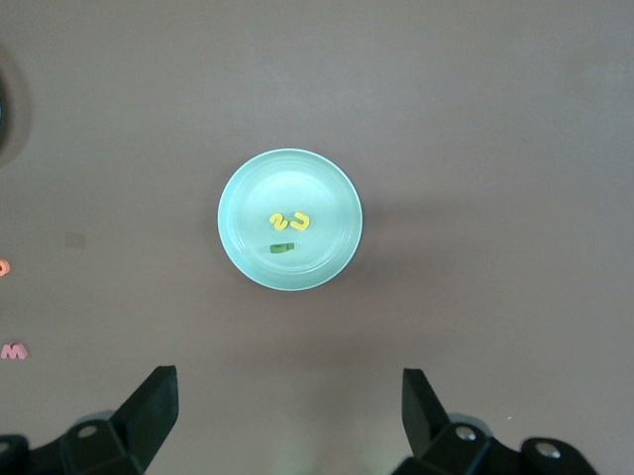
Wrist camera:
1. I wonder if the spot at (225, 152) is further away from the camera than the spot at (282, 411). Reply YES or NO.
NO
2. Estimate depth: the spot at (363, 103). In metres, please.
It's roughly 0.514 metres from the lens.
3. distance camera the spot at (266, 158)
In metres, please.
0.518 metres.
